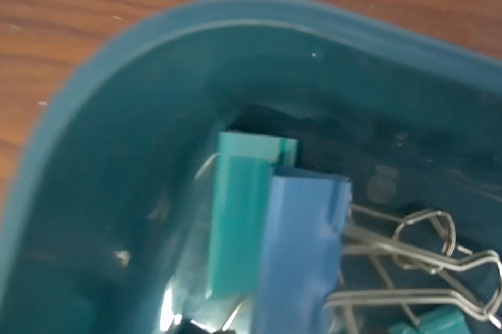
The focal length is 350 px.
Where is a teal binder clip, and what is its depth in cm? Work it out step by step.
Location: (249, 157)
Edges: (243, 295), (258, 135)
Size in pixels = √((258 − 243)² + (295 − 135)²) = 161 px
Physical size ≈ 5.1 cm
Distance from the camera = focal length × physical size ÷ size in pixels = 350 × 5.1 ÷ 161 = 11.1 cm
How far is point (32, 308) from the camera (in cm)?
8.3
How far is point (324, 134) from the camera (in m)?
0.128
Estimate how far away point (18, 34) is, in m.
0.148
